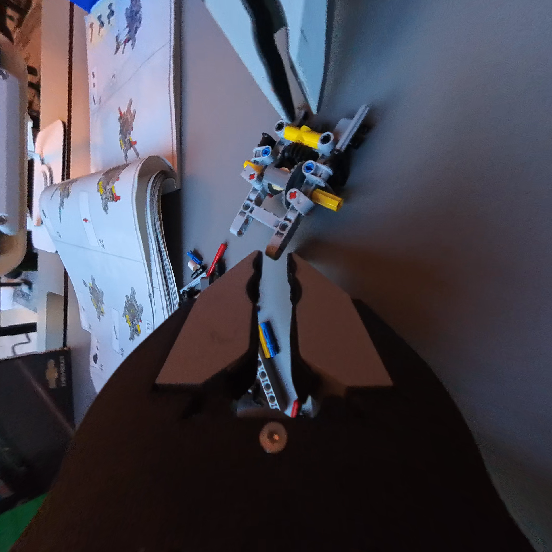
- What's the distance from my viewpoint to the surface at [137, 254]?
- 21.4 centimeters
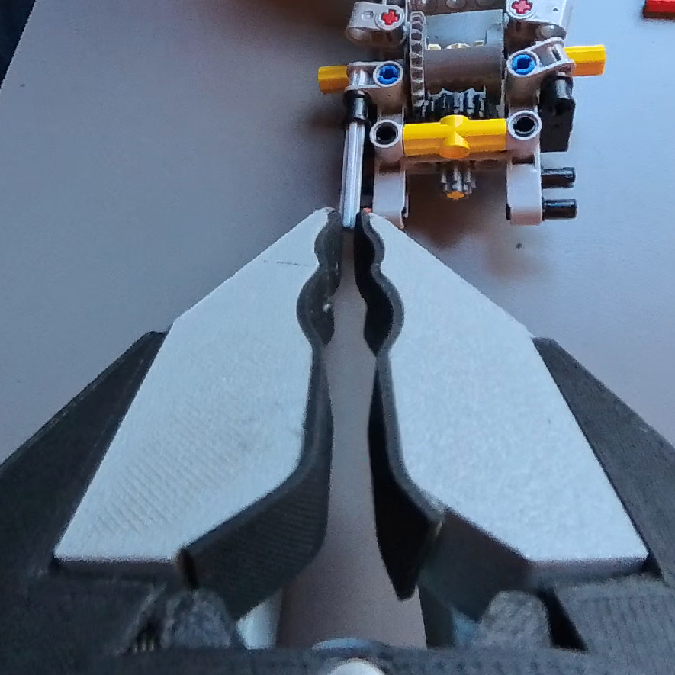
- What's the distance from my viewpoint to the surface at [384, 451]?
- 8.1 centimeters
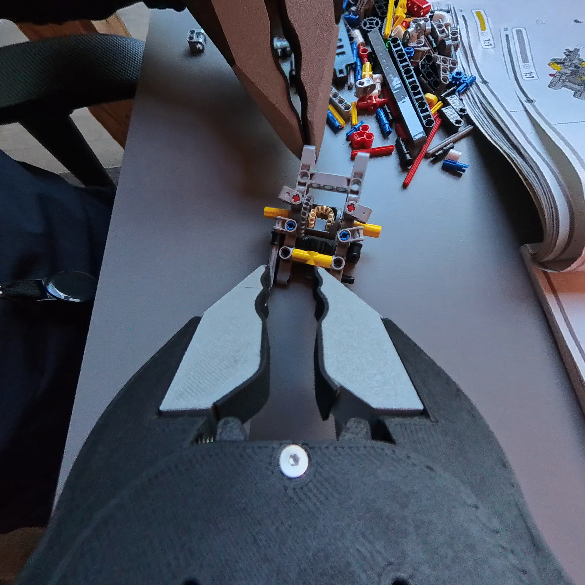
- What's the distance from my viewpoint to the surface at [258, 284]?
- 11.5 centimeters
